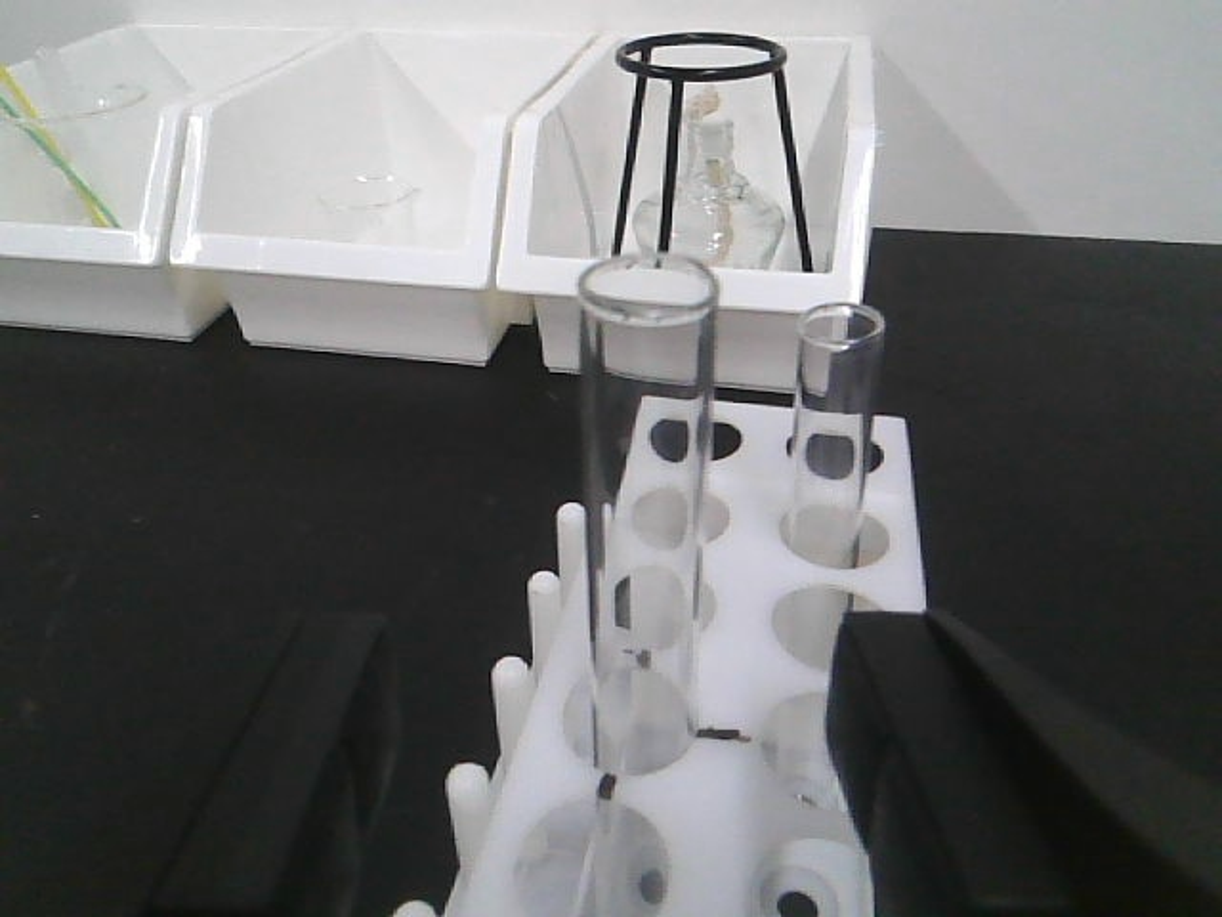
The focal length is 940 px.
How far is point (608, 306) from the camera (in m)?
0.112
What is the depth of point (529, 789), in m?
0.152
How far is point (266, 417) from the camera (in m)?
0.428
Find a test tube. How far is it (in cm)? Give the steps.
Position in the image: (837, 333)
Edge pixels: (823, 564), (843, 303)
Apparent span = sqrt((843 - 823)^2 + (564 - 303)^2) = 262 px
True span ≈ 5.4 cm
Depth = focal length * true span / apparent span = 940 * 5.4 / 262 = 19.4 cm
